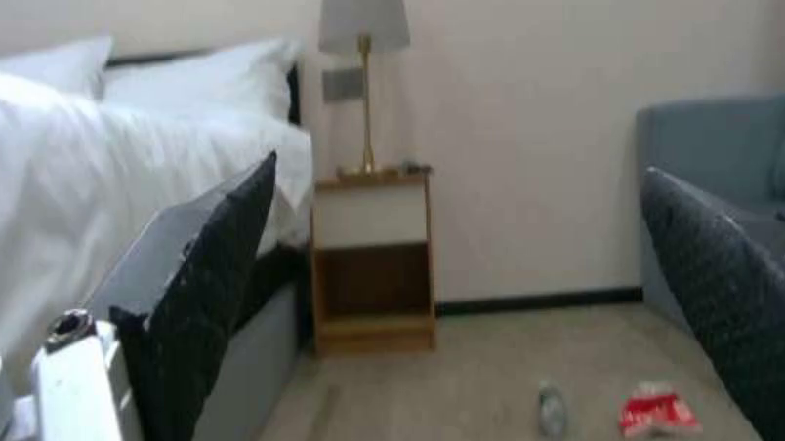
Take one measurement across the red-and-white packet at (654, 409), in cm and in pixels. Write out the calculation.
Real size ≈ 14.7 cm
Endpoints: (621, 412), (688, 407)
Size in pixels = √((688 - 621)² + (412 - 407)²) = 67 px
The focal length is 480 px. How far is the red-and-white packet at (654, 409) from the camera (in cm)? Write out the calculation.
Depth = focal length × real size / size in pixels = 480 × 14.7 / 67 = 105.3 cm
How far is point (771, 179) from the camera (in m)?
1.670
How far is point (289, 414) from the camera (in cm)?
122.3
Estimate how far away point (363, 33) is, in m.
1.583
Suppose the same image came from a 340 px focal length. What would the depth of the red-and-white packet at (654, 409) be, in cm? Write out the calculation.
Depth = focal length × real size / size in pixels = 340 × 14.7 / 67 = 74.6 cm
